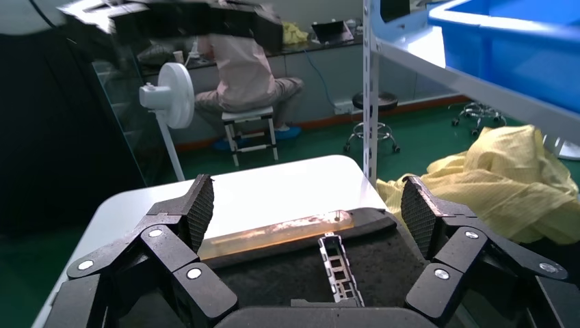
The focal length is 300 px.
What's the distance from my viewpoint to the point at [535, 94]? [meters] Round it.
about 0.25 m

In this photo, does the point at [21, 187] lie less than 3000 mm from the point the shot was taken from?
yes

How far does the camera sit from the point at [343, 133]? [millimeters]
about 2636 mm

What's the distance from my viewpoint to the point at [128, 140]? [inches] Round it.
about 66 in

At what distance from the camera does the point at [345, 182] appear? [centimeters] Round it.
about 62 cm

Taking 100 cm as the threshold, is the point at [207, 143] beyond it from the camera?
yes

